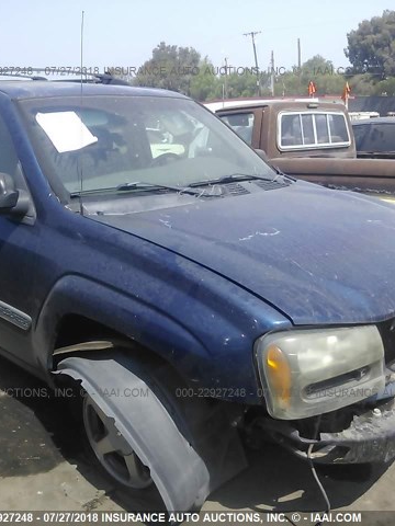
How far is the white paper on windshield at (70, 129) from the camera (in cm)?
318.8
